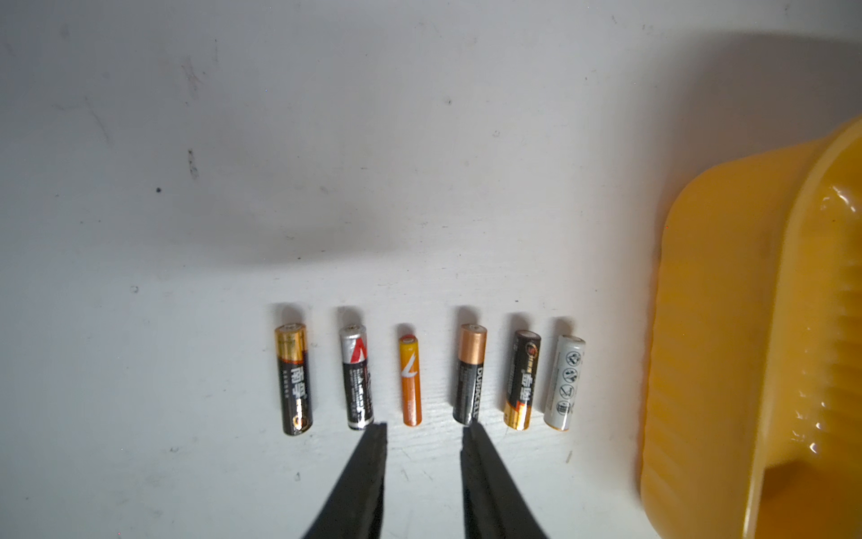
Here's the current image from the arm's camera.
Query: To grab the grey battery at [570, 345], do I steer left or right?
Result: right
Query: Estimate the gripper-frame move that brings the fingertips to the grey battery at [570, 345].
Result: 0.078 m right; 0.023 m down; 0.066 m forward
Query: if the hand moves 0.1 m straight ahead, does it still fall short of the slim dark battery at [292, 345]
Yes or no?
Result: no
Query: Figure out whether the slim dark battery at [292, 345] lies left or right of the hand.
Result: left
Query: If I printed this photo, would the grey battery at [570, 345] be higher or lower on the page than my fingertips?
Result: higher
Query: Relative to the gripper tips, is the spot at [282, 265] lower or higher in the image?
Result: higher
